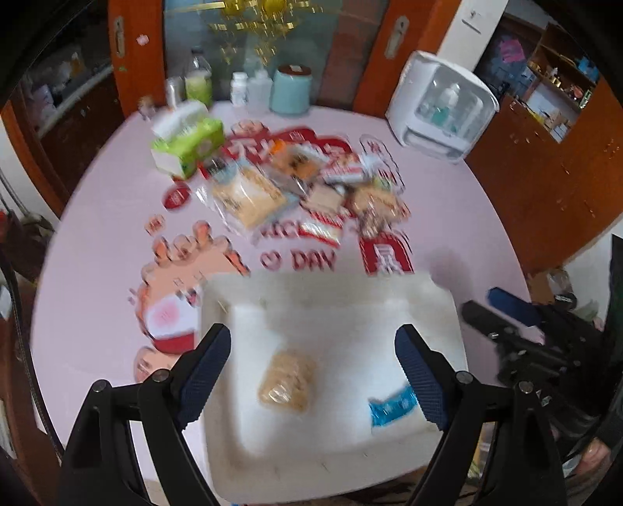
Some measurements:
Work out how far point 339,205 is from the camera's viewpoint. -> Approximately 401 mm.
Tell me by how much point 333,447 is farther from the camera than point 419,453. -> About 46 mm.
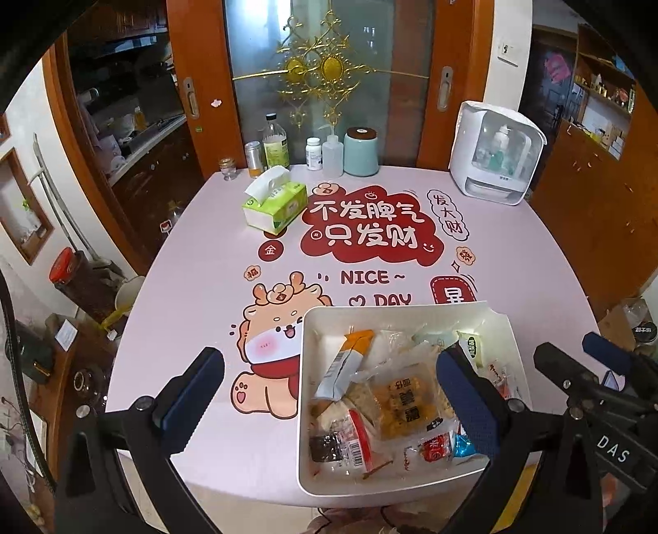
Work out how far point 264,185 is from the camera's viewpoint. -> Approximately 514 mm.
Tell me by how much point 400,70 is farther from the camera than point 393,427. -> About 292 mm.
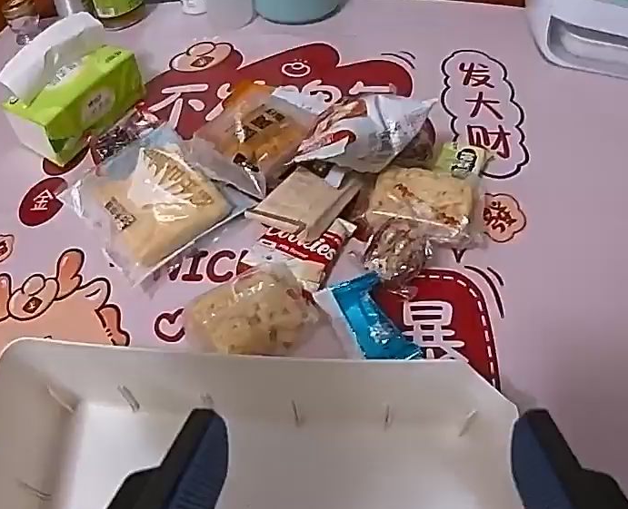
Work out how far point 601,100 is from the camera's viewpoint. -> Approximately 570 mm.
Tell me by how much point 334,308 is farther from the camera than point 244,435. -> About 58 mm.
